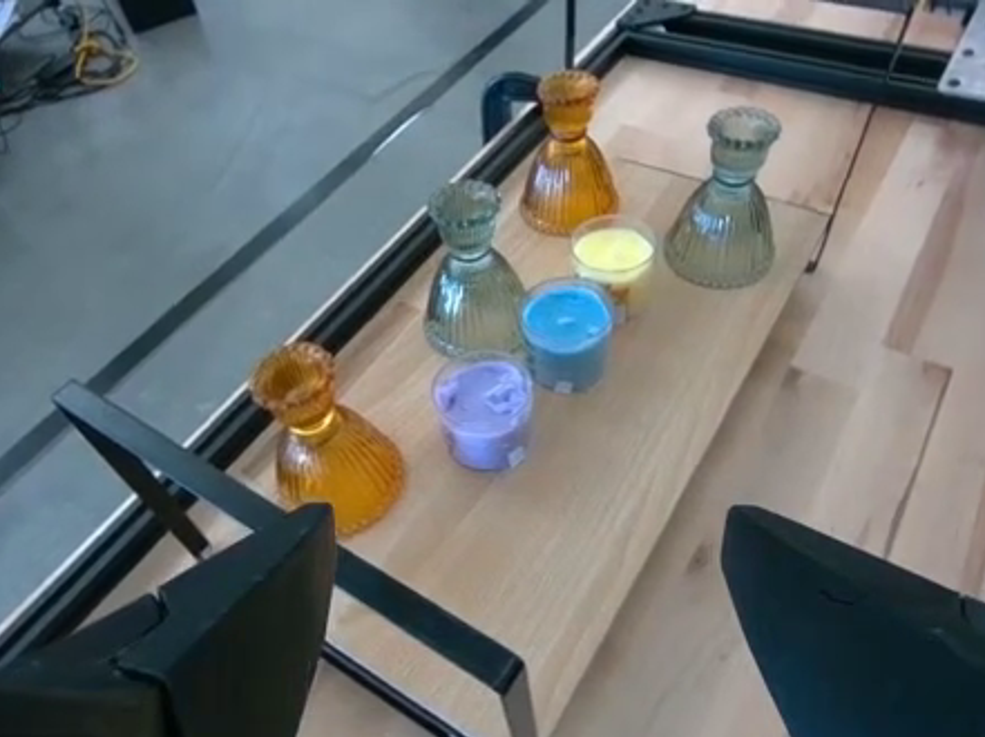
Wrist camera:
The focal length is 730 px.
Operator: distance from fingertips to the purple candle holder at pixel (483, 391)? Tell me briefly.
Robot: The purple candle holder at pixel (483, 391) sits 26.7 centimetres from the gripper's fingertips.
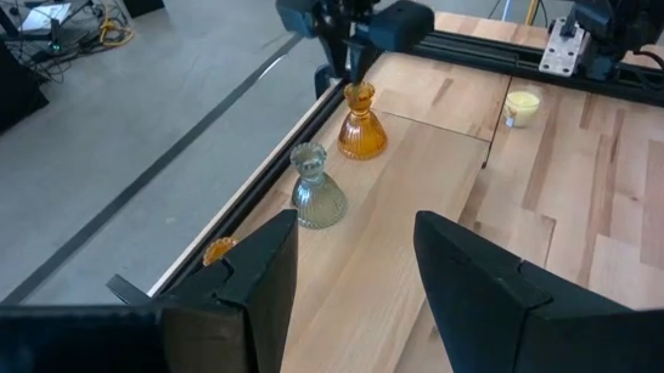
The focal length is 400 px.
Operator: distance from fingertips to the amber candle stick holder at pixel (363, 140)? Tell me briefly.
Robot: The amber candle stick holder at pixel (363, 140) sits 42.2 centimetres from the gripper's fingertips.
